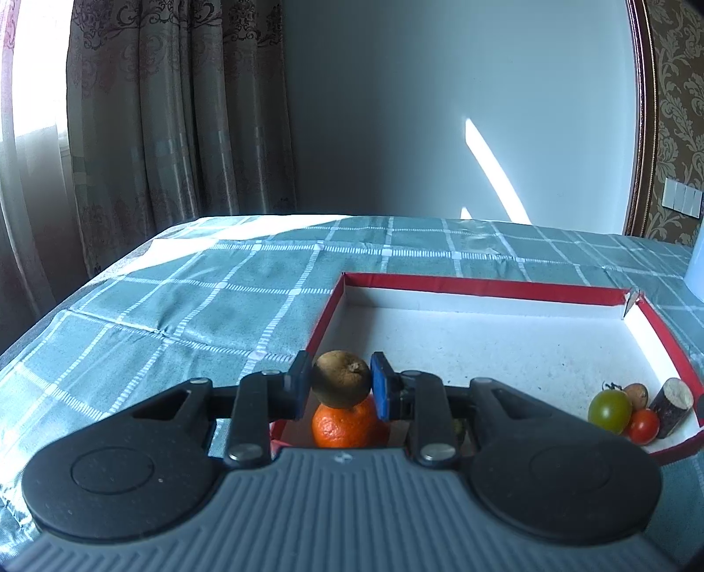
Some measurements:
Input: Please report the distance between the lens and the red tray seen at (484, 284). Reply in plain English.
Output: That's 28.5 cm.
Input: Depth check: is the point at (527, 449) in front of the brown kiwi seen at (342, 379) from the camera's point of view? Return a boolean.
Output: True
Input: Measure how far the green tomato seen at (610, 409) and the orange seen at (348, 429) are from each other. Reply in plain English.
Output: Estimated: 17.0 cm.
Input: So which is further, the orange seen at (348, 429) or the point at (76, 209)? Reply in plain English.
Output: The farther one is the point at (76, 209).
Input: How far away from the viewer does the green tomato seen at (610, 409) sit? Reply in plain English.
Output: I'd say 14.5 cm.
